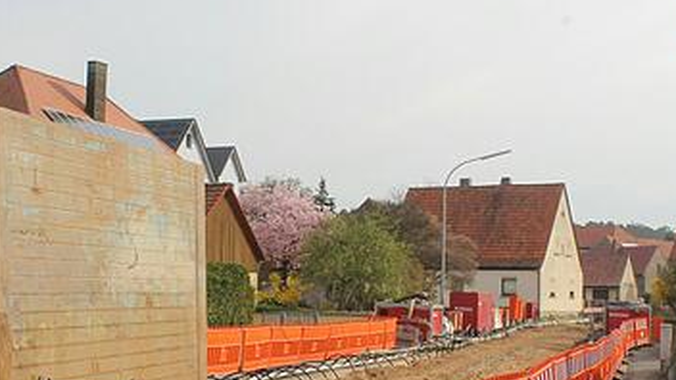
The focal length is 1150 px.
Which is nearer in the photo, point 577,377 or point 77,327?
point 77,327

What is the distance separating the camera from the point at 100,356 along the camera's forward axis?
30.0 ft

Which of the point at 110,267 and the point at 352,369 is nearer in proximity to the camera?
the point at 110,267

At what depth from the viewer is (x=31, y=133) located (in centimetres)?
830

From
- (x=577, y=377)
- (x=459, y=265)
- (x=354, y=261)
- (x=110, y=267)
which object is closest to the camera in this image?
(x=110, y=267)

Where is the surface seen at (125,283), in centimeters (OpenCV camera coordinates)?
(-179, 79, 967)

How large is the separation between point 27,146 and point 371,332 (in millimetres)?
28293

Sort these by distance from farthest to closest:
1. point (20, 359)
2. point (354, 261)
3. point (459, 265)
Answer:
point (459, 265) → point (354, 261) → point (20, 359)

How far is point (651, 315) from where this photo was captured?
59.9 meters

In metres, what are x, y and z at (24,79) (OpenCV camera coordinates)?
(-12.34, -4.32, 45.55)

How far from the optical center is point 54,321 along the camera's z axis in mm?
8466

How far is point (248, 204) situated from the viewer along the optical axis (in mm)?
71357

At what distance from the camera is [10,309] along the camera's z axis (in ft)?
25.7

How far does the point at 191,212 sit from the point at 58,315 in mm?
2829

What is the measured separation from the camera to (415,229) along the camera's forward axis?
217 feet

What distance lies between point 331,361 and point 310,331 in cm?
244

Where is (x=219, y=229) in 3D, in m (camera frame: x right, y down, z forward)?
(-5.22, 1.75, 50.89)

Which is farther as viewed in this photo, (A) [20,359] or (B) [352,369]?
(B) [352,369]

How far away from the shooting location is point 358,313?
50.4 m

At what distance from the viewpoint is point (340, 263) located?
170 feet

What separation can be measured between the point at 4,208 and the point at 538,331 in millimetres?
54011

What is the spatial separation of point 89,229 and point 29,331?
122cm

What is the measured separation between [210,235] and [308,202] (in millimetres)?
22747
